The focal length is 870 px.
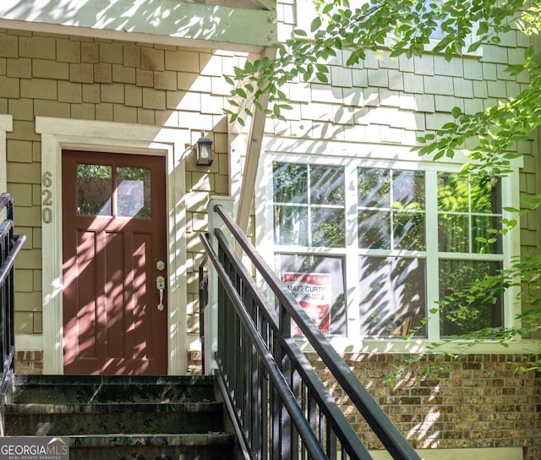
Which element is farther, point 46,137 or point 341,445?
point 46,137

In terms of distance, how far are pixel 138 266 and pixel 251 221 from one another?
98 centimetres

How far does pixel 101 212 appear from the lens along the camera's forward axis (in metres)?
6.65

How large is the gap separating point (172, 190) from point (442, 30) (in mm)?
2342

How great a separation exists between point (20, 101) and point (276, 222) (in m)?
2.20

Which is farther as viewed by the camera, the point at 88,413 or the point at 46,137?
the point at 46,137

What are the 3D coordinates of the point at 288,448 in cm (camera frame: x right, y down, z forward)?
(7, 82, 326)

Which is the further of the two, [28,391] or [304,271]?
[304,271]

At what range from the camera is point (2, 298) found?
4.31m

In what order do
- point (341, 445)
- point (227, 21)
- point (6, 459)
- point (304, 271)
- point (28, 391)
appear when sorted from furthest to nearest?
point (304, 271) > point (227, 21) > point (28, 391) > point (6, 459) > point (341, 445)

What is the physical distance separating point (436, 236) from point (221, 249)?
127 inches

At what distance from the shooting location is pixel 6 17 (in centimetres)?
515

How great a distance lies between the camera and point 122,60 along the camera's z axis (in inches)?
264

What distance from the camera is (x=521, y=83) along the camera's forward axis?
7.91 metres

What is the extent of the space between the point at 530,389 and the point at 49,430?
15.8 ft

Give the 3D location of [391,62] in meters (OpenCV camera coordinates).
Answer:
(1.05, -1.44, 7.50)

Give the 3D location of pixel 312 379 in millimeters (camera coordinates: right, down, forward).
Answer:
(146, 521, 3031)

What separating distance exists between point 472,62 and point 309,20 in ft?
5.18

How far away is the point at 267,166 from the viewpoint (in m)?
7.11

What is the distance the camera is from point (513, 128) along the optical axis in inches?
243

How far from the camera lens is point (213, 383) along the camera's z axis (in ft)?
15.5

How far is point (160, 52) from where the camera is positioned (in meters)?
6.81

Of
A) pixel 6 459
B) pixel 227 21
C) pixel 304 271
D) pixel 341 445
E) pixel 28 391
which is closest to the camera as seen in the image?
pixel 341 445
